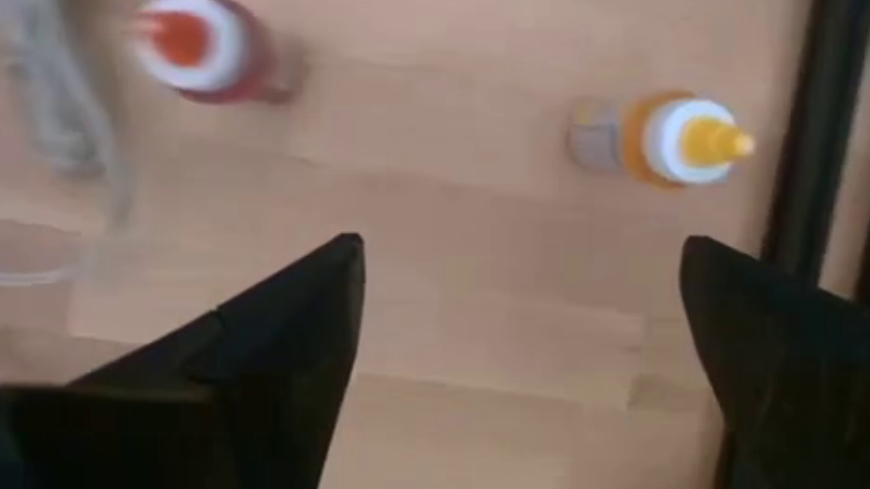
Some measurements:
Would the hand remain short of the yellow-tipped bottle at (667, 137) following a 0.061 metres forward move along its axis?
Yep.
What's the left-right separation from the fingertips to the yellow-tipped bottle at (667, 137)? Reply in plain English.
The side offset from the fingertips to the yellow-tipped bottle at (667, 137) works out to 2.0 inches right.
